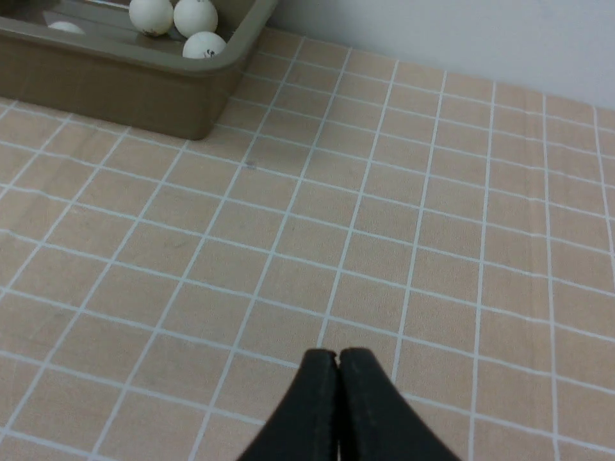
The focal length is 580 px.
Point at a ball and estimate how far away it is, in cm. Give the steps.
Location: (200, 23)
Edge pixels: (174, 18), (217, 18)
Size in the image = 217 - 174 = 43 px
Physical size ≈ 3.9 cm
Distance from the camera = focal length × physical size / size in the image = 580 × 3.9 / 43 = 52.6 cm
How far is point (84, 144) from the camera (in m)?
0.449
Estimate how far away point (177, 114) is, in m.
0.437
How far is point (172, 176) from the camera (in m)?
0.436
